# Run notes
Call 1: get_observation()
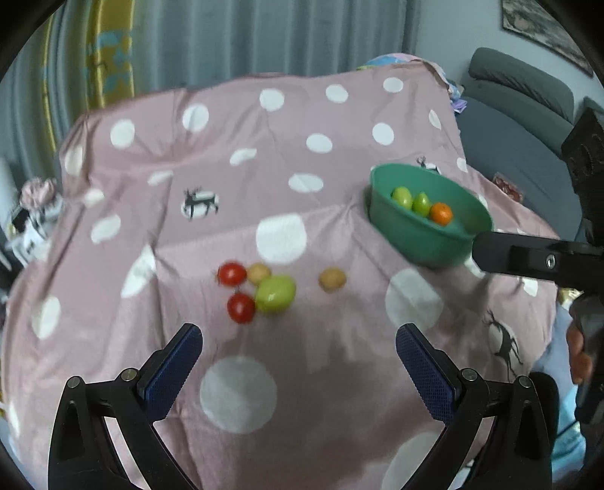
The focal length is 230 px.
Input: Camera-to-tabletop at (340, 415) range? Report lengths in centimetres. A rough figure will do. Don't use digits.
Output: Sixteen centimetres.
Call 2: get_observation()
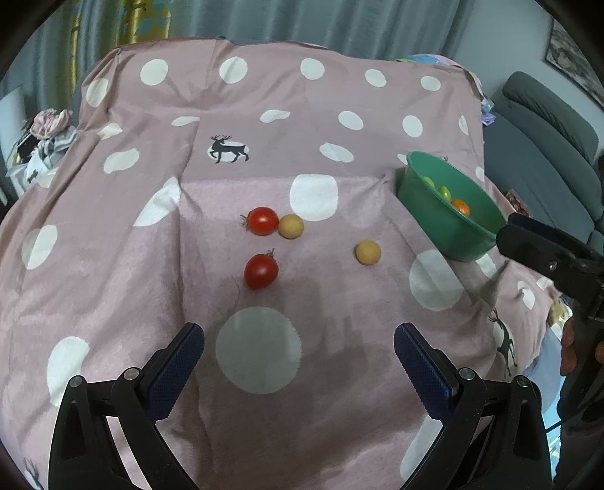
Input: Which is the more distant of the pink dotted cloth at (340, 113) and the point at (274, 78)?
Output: The pink dotted cloth at (340, 113).
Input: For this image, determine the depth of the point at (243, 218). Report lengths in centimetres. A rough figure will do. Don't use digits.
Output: Twenty-five centimetres.
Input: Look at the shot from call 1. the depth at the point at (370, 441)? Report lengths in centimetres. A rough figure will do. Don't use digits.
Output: Fourteen centimetres.
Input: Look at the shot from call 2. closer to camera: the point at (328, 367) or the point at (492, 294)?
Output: The point at (328, 367).
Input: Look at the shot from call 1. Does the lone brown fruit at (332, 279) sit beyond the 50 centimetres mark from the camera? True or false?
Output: False.
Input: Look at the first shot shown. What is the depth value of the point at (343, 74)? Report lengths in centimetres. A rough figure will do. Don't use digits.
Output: Fifty-five centimetres.
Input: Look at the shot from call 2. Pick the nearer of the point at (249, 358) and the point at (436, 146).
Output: The point at (249, 358).
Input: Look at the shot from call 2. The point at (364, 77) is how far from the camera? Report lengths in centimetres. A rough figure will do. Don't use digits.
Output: Fifty centimetres.
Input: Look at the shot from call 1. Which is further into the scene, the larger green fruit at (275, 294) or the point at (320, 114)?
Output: The point at (320, 114).
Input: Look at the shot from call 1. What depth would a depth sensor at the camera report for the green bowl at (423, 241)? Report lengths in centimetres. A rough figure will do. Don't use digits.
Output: Twenty-five centimetres.
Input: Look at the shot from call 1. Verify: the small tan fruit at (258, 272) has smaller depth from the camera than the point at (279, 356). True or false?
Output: False.
